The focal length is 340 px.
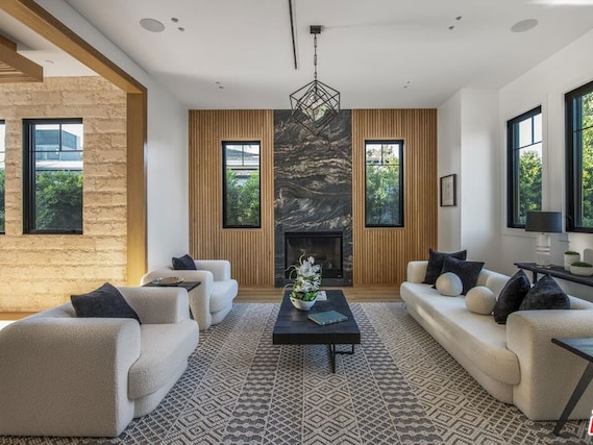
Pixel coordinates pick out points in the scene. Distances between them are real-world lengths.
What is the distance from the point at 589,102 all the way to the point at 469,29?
5.15 feet

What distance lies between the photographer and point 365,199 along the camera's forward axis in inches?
240

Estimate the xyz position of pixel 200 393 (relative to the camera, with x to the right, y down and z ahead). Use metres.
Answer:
(-0.70, 1.26, 2.49)

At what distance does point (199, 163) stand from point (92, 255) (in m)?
2.41

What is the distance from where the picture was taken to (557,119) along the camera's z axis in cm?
385

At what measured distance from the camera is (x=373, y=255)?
240 inches

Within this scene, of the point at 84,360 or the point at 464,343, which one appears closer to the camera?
the point at 84,360

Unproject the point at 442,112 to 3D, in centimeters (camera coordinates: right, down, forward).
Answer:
(257, -194, 582)

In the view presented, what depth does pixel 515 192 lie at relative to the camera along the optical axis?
191 inches

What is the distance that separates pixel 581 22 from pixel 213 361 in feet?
15.7

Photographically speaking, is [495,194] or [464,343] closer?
[464,343]

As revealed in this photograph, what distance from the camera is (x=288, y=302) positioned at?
11.6 feet

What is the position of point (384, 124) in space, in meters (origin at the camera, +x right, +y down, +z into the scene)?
(1.60, -1.79, 6.08)

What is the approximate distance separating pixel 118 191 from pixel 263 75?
98.4 inches

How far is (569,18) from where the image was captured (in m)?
3.15

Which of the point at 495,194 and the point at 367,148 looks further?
the point at 367,148

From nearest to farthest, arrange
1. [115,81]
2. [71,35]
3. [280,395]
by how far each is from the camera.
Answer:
1. [280,395]
2. [71,35]
3. [115,81]

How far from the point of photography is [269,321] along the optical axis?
4.12 metres

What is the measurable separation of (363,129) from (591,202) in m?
3.54

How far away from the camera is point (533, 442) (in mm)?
1891

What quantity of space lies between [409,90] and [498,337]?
12.9 ft

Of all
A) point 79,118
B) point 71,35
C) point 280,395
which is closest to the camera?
point 280,395

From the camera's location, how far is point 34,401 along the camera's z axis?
1979 mm
